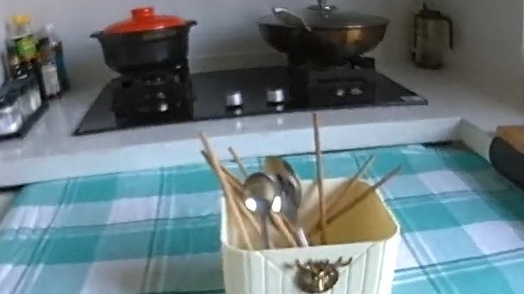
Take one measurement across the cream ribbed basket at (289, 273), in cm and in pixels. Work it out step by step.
True span: about 15.6 cm
Edge pixels: (224, 277), (394, 268)
Span in the image = sqrt((394 - 224)^2 + (277 - 268)^2) = 170 px
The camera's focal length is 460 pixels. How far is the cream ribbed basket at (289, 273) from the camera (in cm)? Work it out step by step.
Depth = focal length * true span / span in the image = 460 * 15.6 / 170 = 42.2 cm
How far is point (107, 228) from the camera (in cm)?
69.2
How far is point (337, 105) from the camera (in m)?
0.928
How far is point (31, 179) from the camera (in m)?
0.847
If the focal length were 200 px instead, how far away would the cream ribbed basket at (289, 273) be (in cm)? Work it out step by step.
Depth = focal length * true span / span in the image = 200 * 15.6 / 170 = 18.4 cm
